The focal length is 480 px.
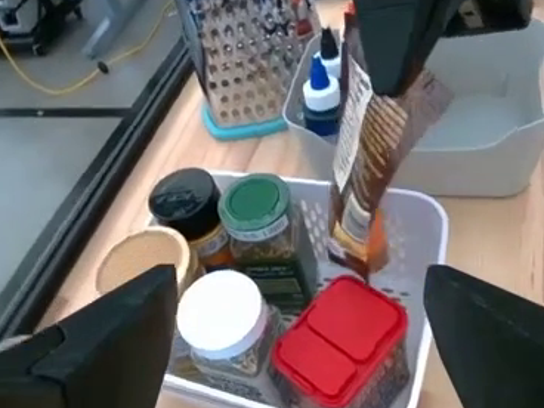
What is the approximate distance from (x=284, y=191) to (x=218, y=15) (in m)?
0.217

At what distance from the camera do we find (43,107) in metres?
2.408

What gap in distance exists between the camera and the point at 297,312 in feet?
1.131

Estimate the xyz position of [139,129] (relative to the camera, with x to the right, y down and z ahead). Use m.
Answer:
(-0.149, -0.083, 0.533)

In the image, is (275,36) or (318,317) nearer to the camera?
(318,317)

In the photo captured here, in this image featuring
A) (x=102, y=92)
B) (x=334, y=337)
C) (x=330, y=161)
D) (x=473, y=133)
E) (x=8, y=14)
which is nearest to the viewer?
(x=334, y=337)

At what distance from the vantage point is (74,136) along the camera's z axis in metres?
2.171

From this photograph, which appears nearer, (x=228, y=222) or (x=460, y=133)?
(x=228, y=222)

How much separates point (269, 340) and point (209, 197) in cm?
9.4

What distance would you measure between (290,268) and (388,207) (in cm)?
7.3

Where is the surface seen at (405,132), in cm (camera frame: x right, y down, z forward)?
(5.3, -2.8, 19.1)

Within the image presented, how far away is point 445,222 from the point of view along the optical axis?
0.273m

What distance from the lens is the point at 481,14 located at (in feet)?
0.872

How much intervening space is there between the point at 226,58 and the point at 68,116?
2.100 meters

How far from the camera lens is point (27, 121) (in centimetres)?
234.6

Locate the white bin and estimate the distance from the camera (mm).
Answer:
(413, 232), 310 mm

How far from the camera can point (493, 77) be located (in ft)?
1.445

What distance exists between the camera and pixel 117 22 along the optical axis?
2.786 m
